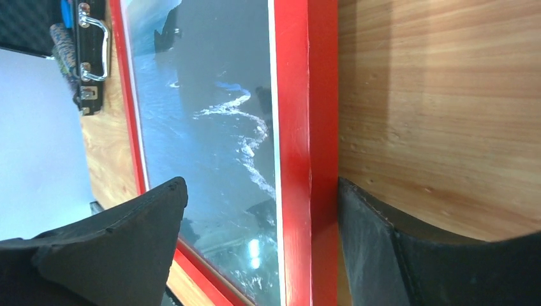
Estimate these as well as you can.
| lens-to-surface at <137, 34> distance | 31.4 centimeters |
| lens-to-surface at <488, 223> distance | 11.2 centimeters |
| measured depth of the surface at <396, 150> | 13.4 centimeters |
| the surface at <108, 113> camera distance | 51.3 centimeters |
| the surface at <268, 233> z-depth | 19.3 centimeters |
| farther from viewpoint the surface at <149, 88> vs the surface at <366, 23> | the surface at <149, 88> |
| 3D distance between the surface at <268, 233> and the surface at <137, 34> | 27.4 centimeters |
